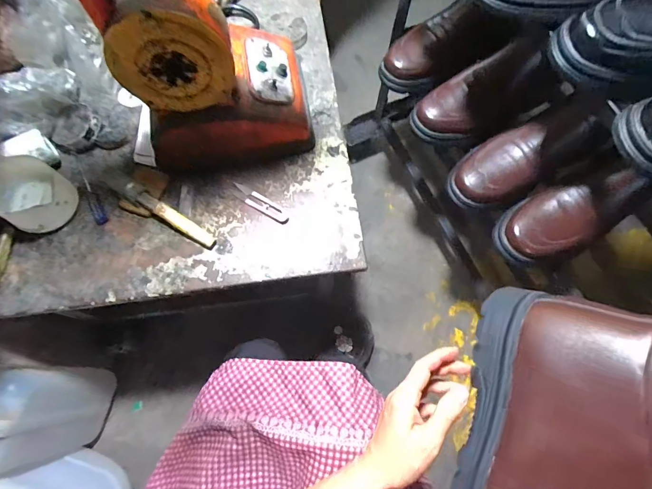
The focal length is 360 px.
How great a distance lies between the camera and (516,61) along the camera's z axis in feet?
1.813

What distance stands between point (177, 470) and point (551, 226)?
22.36 inches

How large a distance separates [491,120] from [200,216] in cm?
51.0

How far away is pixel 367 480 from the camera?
0.300 metres

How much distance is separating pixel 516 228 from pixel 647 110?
21.2cm

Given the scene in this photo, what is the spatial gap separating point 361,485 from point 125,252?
41.8 cm

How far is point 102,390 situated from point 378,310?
0.620 meters

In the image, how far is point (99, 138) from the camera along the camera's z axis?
54.0 centimetres

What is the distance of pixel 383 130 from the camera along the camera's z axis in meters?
0.889

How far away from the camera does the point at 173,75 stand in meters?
0.410

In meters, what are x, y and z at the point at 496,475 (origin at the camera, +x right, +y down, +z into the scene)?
(0.140, 0.190, 0.293)

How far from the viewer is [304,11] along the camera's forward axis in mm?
644

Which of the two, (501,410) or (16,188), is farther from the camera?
(16,188)

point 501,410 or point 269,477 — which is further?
point 269,477

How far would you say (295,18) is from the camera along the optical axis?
62.5 centimetres

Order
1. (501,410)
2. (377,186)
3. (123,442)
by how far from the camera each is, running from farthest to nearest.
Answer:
(377,186) > (123,442) > (501,410)

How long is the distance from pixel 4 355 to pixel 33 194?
0.795ft

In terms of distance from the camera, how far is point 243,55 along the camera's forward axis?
51.2 centimetres

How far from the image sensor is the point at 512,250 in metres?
0.508

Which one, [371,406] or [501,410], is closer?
[501,410]

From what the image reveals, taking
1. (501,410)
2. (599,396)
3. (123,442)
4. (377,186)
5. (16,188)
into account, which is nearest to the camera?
(599,396)

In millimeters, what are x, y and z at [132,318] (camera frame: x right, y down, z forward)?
(-397, 152, 727)

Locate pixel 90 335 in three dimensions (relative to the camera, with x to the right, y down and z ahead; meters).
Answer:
(-0.445, 0.171, 0.671)
